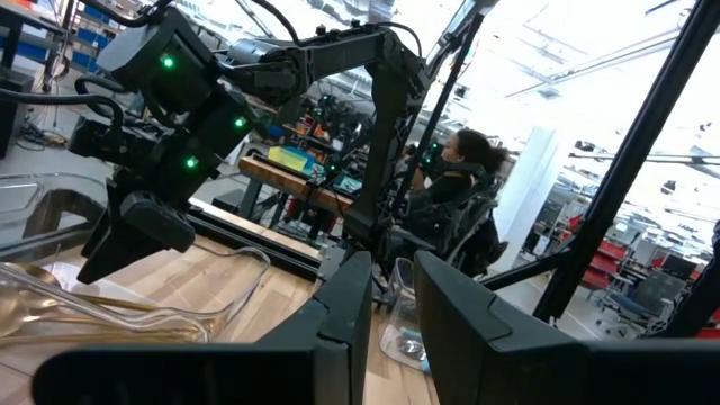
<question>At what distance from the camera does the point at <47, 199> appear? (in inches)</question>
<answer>17.9 in or so.</answer>
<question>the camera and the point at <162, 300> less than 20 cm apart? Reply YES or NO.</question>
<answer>NO</answer>
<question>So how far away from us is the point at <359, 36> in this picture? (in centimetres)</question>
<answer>Estimated at 47.0 cm.</answer>
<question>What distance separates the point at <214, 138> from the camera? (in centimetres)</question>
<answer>The point at <214, 138> sits about 34.1 cm away.</answer>
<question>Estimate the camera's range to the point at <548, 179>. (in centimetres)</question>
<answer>It's 486.9 cm away.</answer>
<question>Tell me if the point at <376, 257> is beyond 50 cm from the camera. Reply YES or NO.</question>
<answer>YES</answer>
